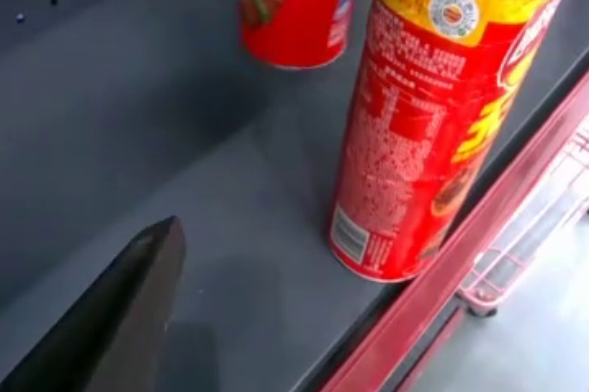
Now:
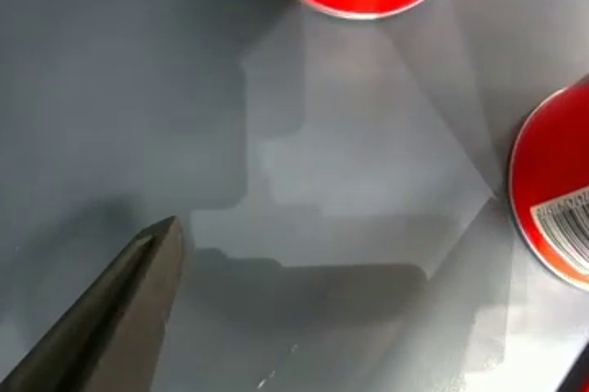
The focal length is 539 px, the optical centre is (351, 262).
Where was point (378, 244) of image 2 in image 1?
[264, 238]
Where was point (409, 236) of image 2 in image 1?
[281, 235]
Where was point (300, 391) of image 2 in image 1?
[213, 303]
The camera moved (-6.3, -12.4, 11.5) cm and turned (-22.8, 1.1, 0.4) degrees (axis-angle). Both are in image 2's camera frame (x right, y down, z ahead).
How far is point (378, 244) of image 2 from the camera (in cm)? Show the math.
In image 1: (264, 238)
Lens distortion: small
Corrected for the turn = (264, 238) rotated by (22.8, -1.1, -0.4) degrees = (242, 7)
Parallax in y = 7 - 244 = -237 px
Pixels from centre = 7 - 262 = -255 px
Depth = (focal length · move down - pixels from centre · move ahead) / parallax = (539 · (-12.4) - (-255) · 11.5) / (-237) = (-6683.6 - (-2932.5)) / (-237) = -3751.1 / (-237) = 15.8 cm
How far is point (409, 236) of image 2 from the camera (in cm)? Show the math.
In image 1: (281, 235)
Lens distortion: small
Corrected for the turn = (281, 235) rotated by (22.8, -1.1, -0.4) degrees = (261, 3)
Parallax in y = 3 - 236 = -233 px
Pixels from centre = 3 - 262 = -259 px
Depth = (focal length · move down - pixels from centre · move ahead) / parallax = (539 · (-12.4) - (-259) · 11.5) / (-233) = (-6683.6 - (-2978.5)) / (-233) = -3705.1 / (-233) = 15.9 cm
